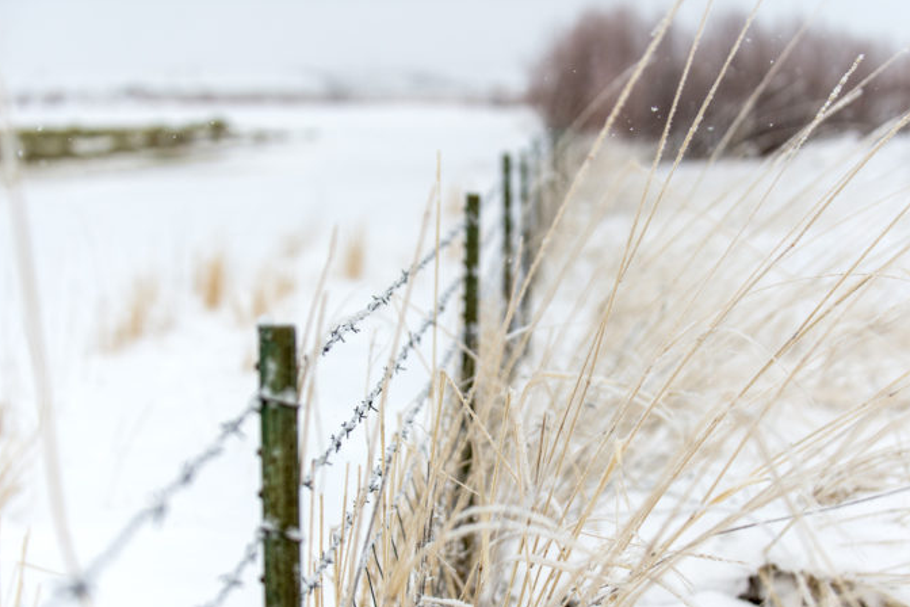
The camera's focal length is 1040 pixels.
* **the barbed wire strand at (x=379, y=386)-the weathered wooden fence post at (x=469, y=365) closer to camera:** the barbed wire strand
